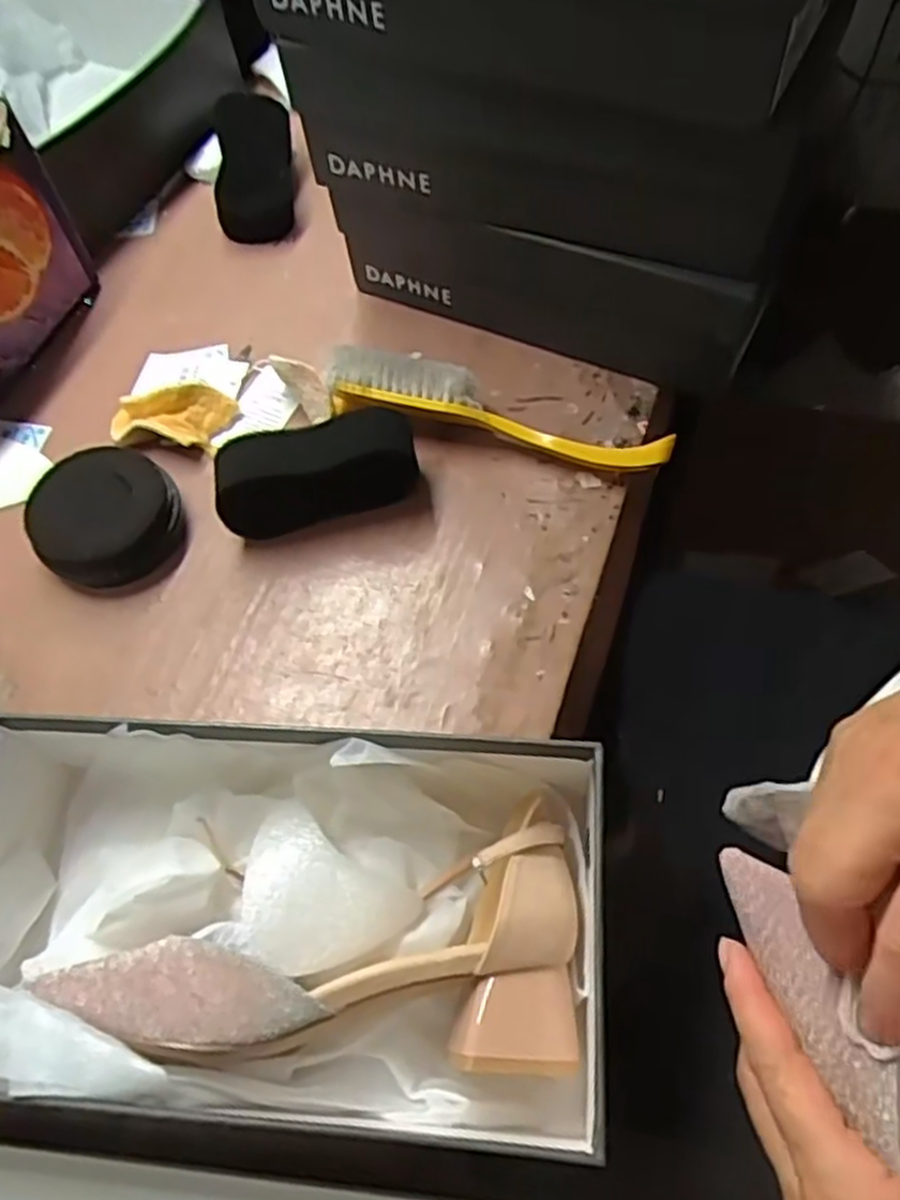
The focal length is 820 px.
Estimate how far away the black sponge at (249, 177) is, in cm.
68.6
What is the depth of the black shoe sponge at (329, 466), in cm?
52.1
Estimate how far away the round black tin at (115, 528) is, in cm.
53.1
